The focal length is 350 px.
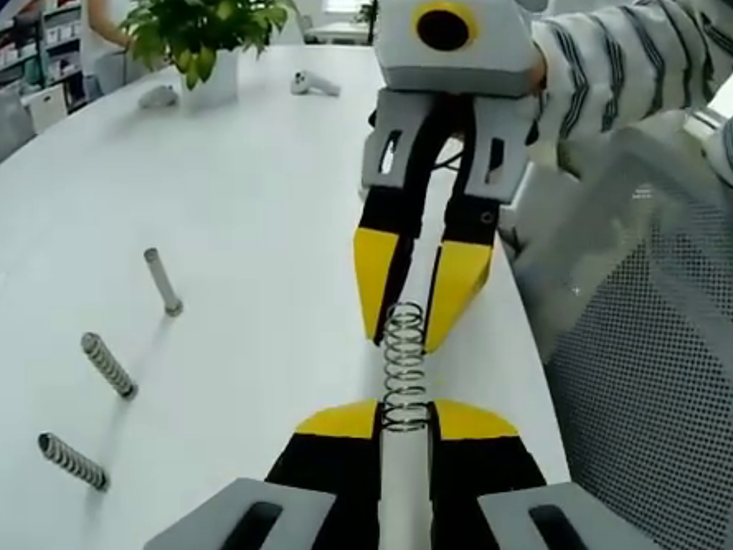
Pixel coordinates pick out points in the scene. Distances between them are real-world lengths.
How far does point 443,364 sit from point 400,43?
19.5cm

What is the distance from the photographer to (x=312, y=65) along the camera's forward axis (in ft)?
3.423

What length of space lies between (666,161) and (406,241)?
0.212 metres

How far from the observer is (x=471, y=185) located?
14.4cm

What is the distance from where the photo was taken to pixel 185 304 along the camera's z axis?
0.842 feet

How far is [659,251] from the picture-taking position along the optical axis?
0.186 m

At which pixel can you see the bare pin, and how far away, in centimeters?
[160,281], 22.7 centimeters

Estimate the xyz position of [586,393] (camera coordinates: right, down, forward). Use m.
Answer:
(0.162, 0.095, 0.216)

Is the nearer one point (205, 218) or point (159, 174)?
point (205, 218)

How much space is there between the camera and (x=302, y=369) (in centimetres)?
22.3

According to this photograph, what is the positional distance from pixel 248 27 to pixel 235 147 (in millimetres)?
333

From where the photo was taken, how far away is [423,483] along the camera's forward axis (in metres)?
0.168

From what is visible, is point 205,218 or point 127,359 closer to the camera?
point 127,359

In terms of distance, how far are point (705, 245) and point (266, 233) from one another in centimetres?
36.6

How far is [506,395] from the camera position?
0.682ft

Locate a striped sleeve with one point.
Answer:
[636, 47]

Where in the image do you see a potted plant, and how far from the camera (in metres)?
(198, 18), 0.481 metres

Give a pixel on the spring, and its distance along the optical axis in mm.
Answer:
[406,359], 135 mm

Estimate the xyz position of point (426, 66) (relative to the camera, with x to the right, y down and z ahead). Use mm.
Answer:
(26, -99, 143)

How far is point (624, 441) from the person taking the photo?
6.60 inches

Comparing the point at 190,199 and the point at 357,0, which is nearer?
the point at 190,199
